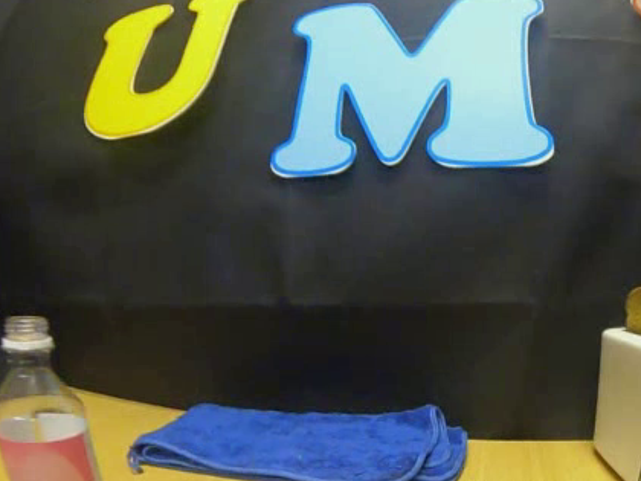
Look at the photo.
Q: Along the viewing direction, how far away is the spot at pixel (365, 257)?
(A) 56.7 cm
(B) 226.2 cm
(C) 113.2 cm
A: A
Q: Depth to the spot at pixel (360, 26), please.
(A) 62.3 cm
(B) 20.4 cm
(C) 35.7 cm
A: A
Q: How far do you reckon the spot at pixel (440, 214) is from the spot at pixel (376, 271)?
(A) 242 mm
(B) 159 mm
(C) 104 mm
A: C
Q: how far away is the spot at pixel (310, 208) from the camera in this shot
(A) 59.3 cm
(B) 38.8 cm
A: A
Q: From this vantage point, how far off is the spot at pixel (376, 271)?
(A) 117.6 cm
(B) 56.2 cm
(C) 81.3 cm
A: B
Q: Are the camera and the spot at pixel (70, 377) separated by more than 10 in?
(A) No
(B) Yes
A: B
